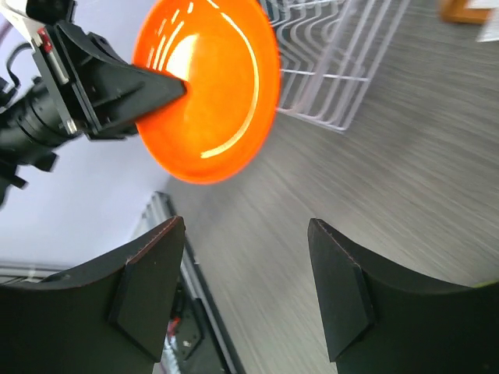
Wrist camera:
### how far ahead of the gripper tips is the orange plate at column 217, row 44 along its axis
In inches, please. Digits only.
6.1

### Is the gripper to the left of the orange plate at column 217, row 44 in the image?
No.

